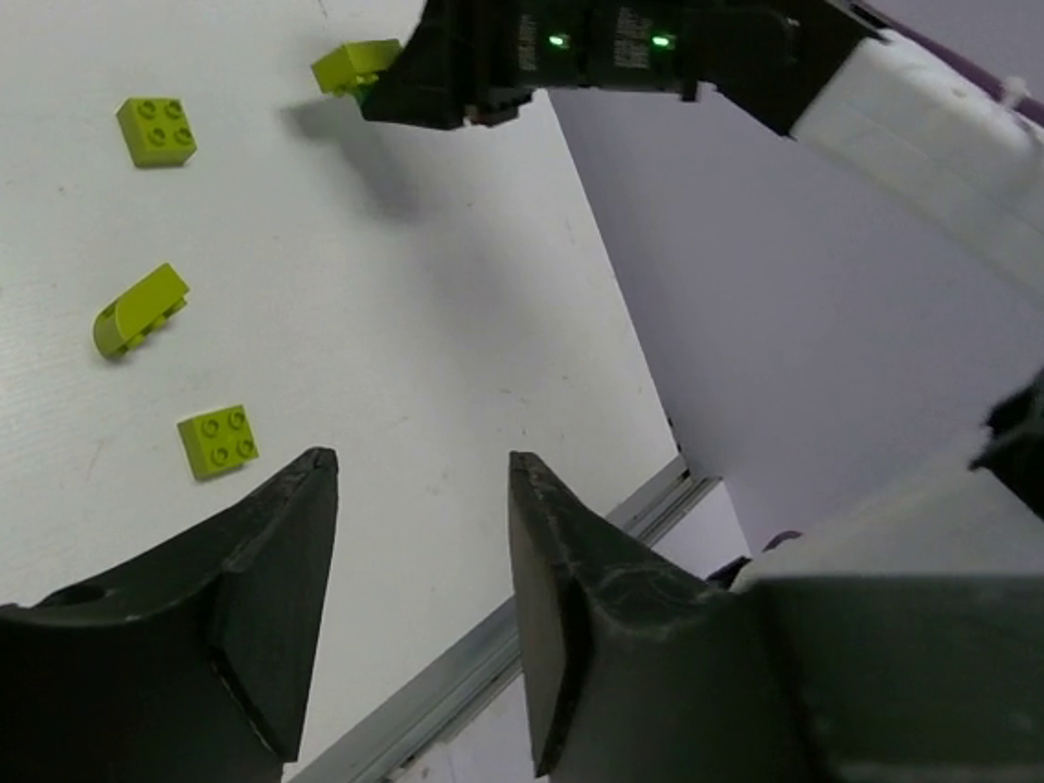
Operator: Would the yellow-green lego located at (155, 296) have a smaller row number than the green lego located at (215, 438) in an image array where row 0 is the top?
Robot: yes
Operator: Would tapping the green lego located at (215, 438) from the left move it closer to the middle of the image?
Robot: yes
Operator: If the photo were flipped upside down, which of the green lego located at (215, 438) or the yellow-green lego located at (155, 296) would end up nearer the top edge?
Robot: the green lego
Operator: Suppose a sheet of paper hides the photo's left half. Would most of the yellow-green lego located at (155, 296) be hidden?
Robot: yes
